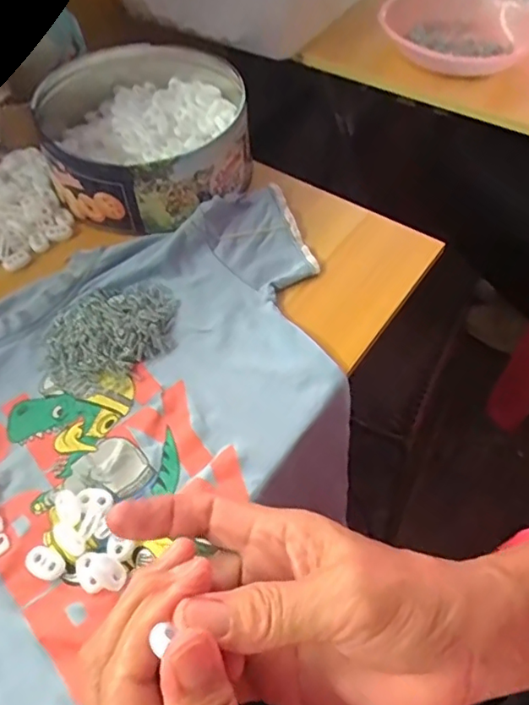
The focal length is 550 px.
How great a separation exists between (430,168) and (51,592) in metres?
0.778

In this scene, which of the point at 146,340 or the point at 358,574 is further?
the point at 146,340

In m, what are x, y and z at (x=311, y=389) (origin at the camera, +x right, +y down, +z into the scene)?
(0.033, 0.025, 0.383)

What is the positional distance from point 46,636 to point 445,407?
81.0cm

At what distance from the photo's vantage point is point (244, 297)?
1.430 ft

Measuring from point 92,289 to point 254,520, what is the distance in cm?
26.3

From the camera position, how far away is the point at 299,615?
0.655 feet

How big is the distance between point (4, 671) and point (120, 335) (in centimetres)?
21.3

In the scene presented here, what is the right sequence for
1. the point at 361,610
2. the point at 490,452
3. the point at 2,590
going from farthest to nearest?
1. the point at 490,452
2. the point at 2,590
3. the point at 361,610

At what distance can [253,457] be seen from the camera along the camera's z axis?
0.355 m

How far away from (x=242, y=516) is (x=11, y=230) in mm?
356

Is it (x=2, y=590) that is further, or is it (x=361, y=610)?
(x=2, y=590)

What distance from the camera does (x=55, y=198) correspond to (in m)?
0.500

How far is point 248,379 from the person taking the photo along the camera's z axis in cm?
39.4

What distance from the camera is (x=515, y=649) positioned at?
22.3 cm

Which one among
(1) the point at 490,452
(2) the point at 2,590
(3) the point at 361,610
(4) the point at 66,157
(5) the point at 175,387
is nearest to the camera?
(3) the point at 361,610

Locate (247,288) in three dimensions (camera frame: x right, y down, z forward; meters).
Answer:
(-0.014, -0.051, 0.441)

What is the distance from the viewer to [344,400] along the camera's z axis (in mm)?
397

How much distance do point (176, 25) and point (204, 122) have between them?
0.990 ft

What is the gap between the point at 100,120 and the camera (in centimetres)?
54.3

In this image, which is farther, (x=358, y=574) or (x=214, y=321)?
(x=214, y=321)

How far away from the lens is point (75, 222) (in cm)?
48.8

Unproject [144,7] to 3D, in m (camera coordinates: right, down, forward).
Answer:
(-0.155, -0.447, 0.715)
